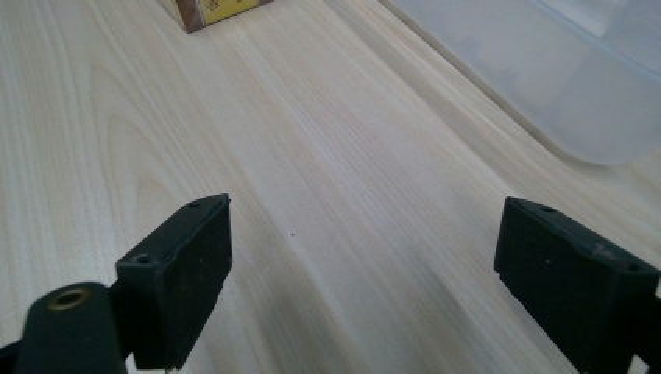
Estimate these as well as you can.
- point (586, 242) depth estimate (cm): 6.9
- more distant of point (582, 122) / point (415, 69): point (415, 69)
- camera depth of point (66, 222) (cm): 13.2
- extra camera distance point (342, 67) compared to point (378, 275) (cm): 5.4
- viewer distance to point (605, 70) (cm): 11.1
